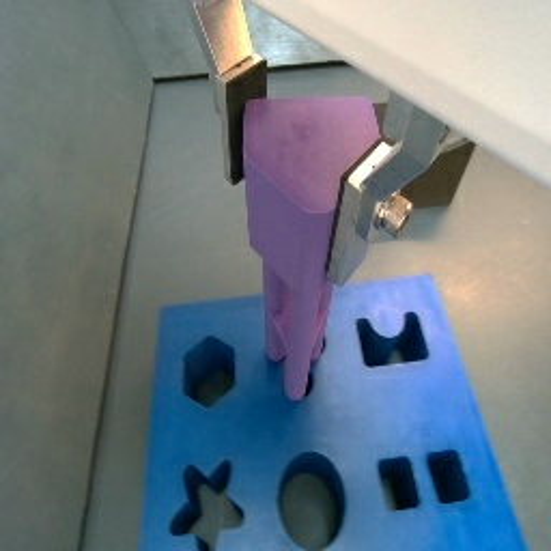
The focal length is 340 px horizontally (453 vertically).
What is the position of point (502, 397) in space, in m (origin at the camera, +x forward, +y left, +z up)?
(0.286, -0.200, -0.077)

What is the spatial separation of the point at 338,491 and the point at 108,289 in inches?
9.81

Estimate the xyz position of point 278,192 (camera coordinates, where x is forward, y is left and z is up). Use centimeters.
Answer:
(13.8, -0.4, 2.6)

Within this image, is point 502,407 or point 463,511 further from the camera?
point 502,407

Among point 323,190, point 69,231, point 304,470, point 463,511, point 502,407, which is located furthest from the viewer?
point 69,231

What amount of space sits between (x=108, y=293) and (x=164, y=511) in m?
0.178

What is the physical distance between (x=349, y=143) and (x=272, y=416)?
153mm

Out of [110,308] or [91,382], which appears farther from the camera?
[110,308]

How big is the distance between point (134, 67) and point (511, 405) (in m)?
0.528

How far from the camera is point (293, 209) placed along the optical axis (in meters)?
0.137

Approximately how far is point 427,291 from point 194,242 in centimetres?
23.4

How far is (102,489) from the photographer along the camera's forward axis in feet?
0.860

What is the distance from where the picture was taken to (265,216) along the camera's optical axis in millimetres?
156

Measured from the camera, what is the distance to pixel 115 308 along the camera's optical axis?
32.9cm

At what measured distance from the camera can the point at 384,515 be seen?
0.205 meters

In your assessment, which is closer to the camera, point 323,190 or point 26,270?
point 323,190

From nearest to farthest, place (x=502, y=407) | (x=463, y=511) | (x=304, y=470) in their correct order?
(x=463, y=511), (x=304, y=470), (x=502, y=407)

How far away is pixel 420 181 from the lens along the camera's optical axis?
1.168 feet

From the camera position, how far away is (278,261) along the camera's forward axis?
0.170m

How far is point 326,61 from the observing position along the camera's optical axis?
0.508 m

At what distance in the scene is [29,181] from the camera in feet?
0.942

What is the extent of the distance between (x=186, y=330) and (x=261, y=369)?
0.212 feet

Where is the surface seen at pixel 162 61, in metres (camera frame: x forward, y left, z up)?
(0.492, 0.157, 0.239)
